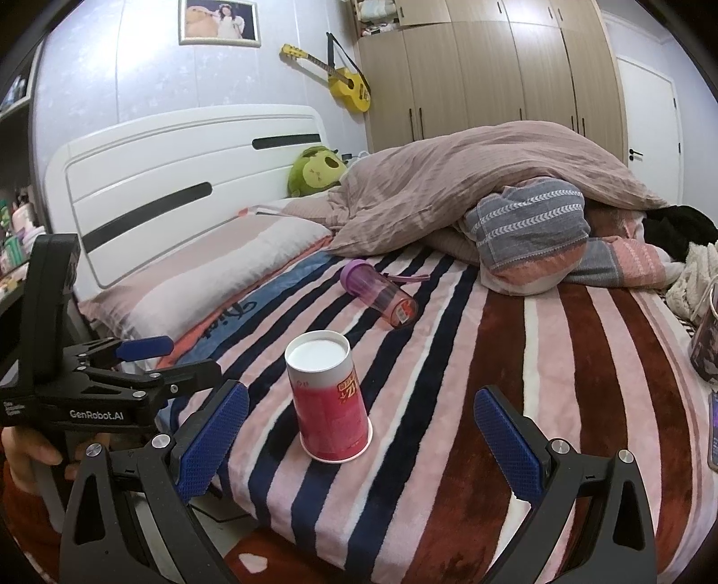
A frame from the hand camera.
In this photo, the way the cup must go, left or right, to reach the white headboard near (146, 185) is left.
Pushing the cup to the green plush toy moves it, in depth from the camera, farther
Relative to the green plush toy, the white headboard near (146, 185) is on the left in the image.
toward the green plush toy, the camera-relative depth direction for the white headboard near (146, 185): farther
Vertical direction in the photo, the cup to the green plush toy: up.
